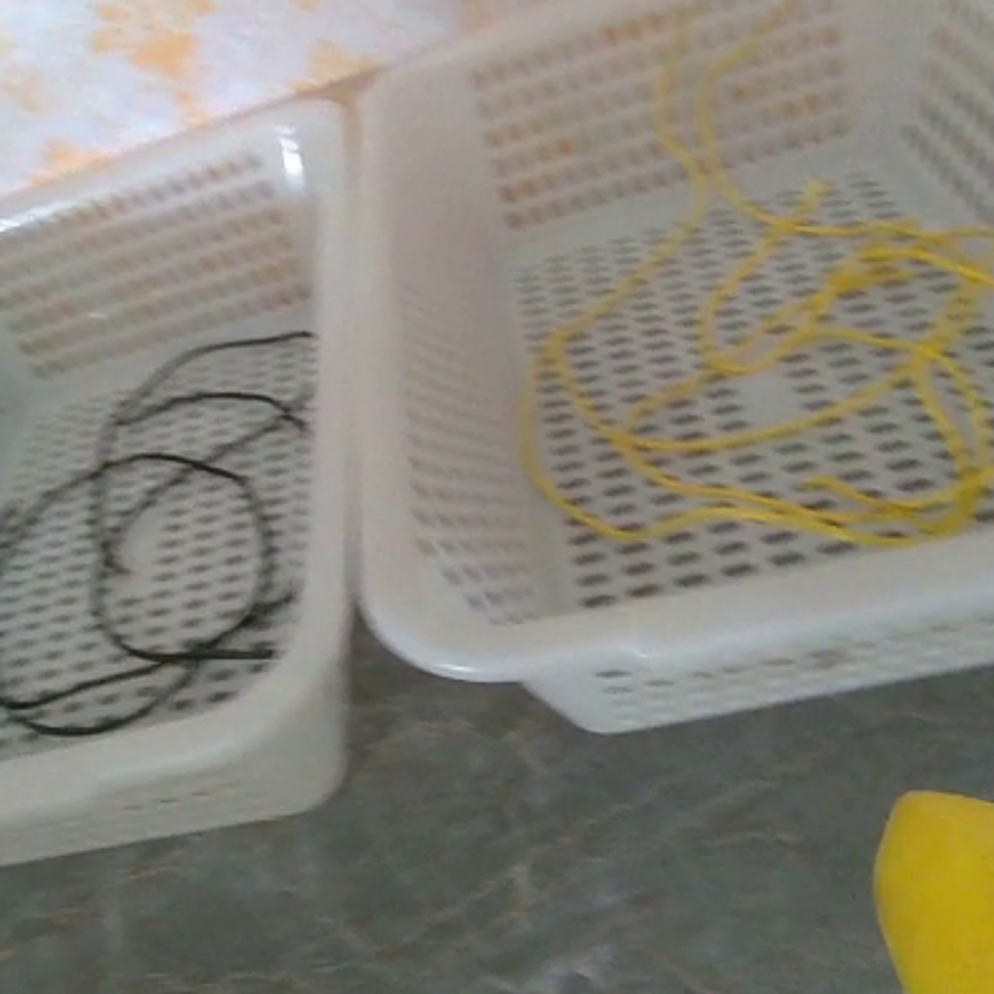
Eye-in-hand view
to point at the white basket at [962, 74] how must the gripper move in left right and up down
(Unit: centimeters) Reply in plain English.
=> Translate 23 cm to the right and 4 cm up.
Along the gripper's forward direction, how far do the fingertips have left to the white basket at [962, 74]? (Unit: centimeters) Reply in plain English.
=> 36 cm forward.
